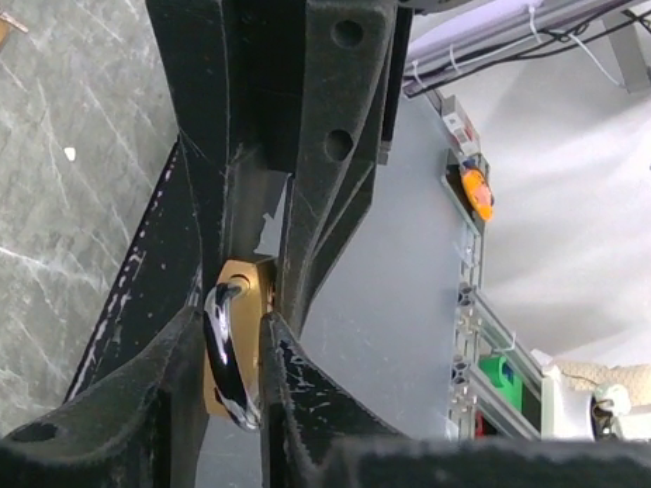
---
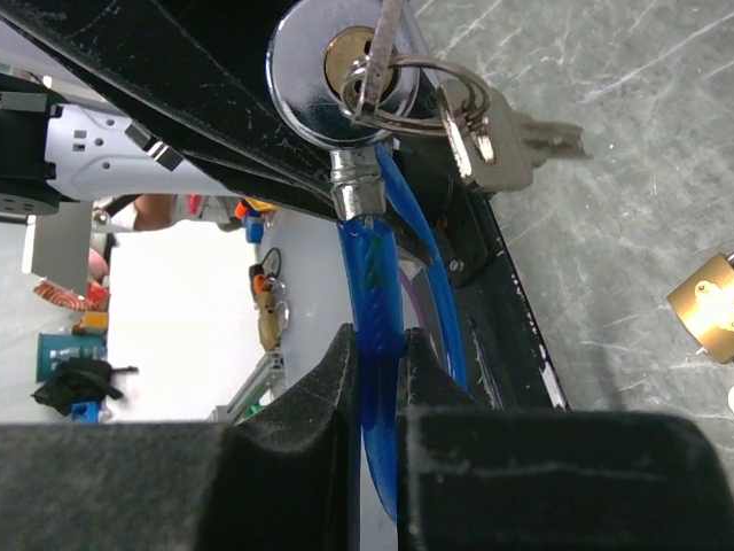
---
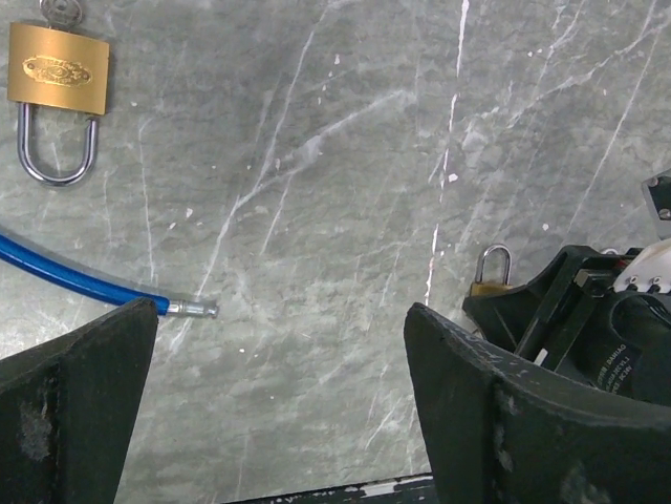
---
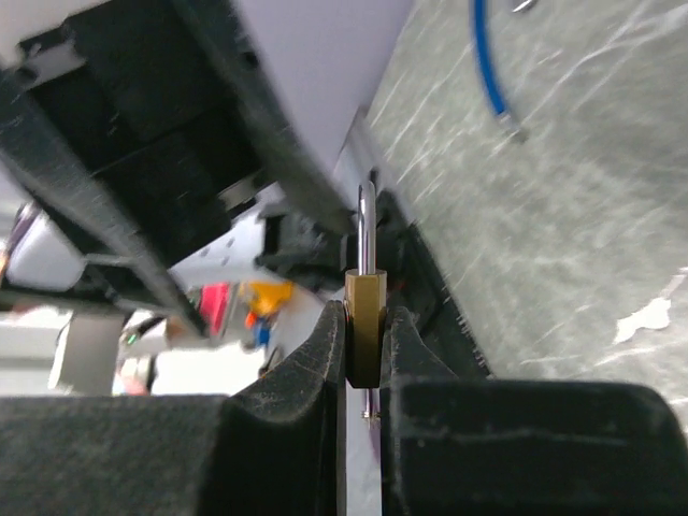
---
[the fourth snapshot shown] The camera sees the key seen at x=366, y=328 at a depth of thirteen centimetres.
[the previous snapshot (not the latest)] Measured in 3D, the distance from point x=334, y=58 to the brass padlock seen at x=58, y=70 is seventeen centimetres.
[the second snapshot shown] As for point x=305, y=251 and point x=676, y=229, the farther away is point x=305, y=251.
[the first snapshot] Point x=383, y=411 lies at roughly sixty-eight centimetres from the camera.
